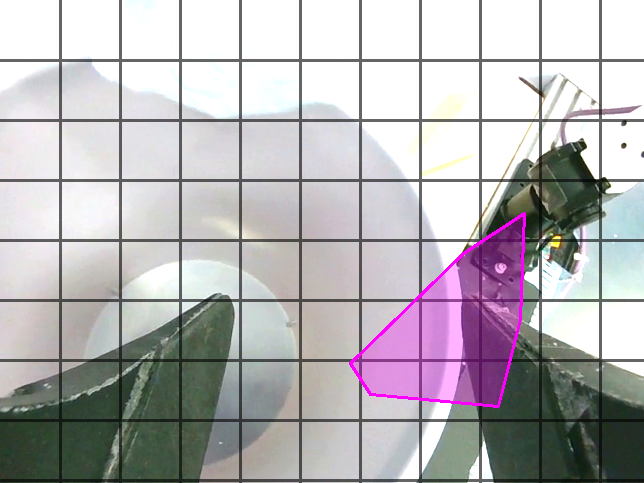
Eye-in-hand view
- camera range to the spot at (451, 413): 46.5 cm
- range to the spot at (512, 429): 9.7 cm
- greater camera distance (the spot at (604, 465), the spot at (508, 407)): the spot at (508, 407)
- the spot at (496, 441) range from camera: 10.9 cm
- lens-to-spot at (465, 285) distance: 52.6 cm
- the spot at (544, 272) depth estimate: 56.4 cm
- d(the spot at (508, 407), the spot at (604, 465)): 3.9 cm
